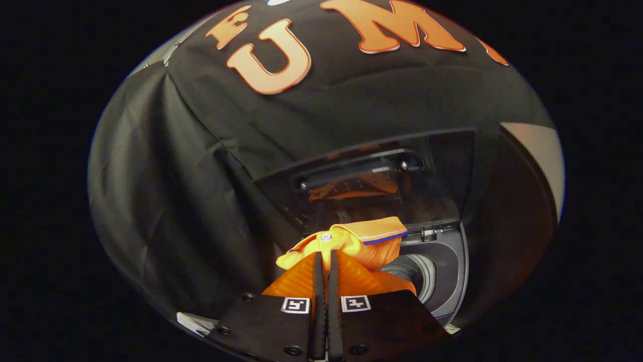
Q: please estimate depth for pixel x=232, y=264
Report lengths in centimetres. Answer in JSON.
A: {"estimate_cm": 58}
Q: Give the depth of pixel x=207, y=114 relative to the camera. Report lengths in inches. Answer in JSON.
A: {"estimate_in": 21}
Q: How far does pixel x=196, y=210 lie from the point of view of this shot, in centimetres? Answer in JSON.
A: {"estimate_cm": 51}
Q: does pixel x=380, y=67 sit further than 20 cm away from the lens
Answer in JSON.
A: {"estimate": true}
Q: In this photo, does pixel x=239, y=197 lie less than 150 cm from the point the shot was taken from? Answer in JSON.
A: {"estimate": true}
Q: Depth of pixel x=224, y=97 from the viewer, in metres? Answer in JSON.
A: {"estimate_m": 0.53}
